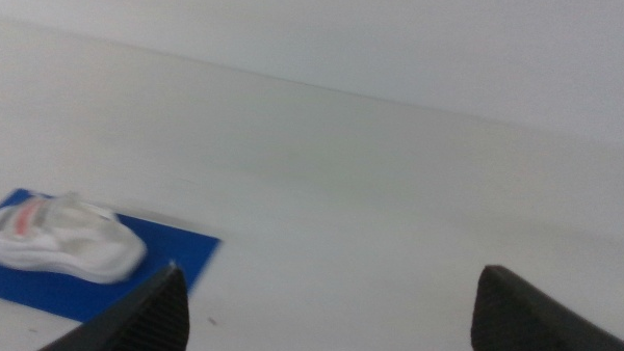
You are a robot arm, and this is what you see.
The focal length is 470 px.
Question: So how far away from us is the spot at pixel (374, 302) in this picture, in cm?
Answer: The spot at pixel (374, 302) sits about 36.3 centimeters away.

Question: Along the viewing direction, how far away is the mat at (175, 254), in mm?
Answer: Its depth is about 377 millimeters.

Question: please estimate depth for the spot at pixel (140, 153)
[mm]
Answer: I'd say 480 millimeters.

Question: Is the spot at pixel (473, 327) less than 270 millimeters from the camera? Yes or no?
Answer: yes

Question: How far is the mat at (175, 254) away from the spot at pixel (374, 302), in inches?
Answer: Around 6.4 inches.

